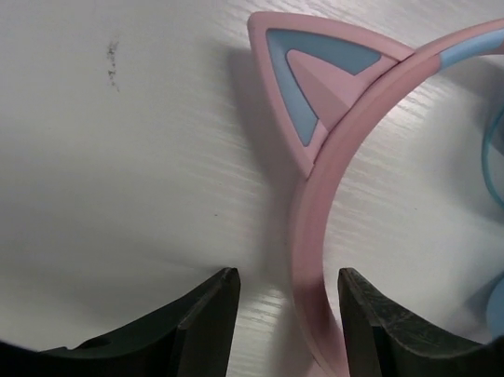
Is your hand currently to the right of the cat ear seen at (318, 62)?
nope
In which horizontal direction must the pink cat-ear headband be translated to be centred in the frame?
left
